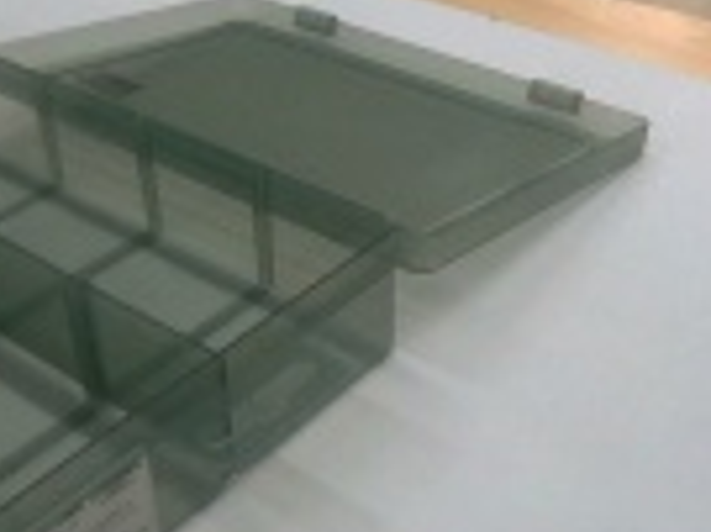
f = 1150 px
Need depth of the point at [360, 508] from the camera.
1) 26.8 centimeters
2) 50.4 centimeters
1
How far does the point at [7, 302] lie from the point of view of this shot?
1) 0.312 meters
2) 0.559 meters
1
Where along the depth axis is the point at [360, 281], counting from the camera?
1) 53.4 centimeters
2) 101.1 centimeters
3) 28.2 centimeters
3
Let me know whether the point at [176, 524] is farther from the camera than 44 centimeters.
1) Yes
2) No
2
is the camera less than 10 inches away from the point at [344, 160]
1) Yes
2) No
2
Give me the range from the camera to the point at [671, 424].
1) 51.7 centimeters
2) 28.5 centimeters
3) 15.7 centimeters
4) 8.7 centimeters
2
